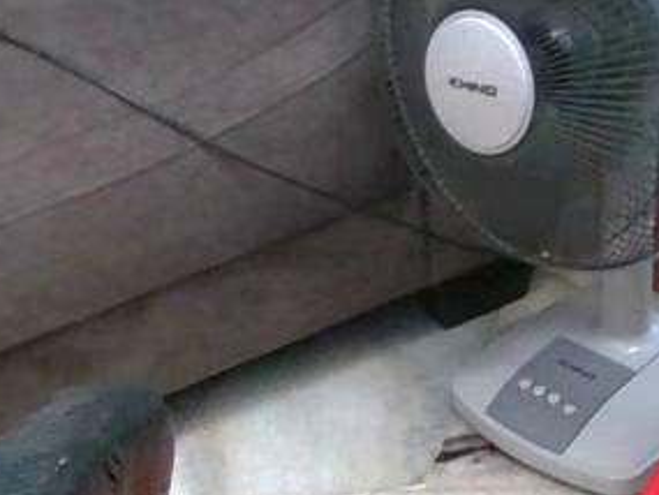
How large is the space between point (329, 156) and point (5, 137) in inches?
10.38

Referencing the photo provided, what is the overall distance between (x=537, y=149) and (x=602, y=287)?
274mm

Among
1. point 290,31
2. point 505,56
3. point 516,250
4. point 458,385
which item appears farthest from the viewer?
point 458,385

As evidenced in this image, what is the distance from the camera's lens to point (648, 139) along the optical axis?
25.11 inches

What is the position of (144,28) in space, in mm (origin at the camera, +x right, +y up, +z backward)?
(-150, 177, -804)

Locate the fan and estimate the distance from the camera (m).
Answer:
[542, 31], 0.633 m

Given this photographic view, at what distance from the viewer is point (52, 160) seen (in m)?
0.76

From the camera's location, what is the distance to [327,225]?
889 mm

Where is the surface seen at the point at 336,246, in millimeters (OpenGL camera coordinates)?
(8, -1, -905)

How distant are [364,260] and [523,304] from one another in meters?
0.24

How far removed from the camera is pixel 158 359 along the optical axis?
88.7 centimetres

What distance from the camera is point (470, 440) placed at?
902 mm

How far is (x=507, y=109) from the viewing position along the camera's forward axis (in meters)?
0.66

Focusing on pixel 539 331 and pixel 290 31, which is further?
pixel 539 331

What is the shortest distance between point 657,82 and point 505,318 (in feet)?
1.54

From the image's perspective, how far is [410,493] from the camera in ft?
2.81

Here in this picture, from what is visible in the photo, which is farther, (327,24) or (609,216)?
(327,24)

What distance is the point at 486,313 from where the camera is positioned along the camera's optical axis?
1.06m
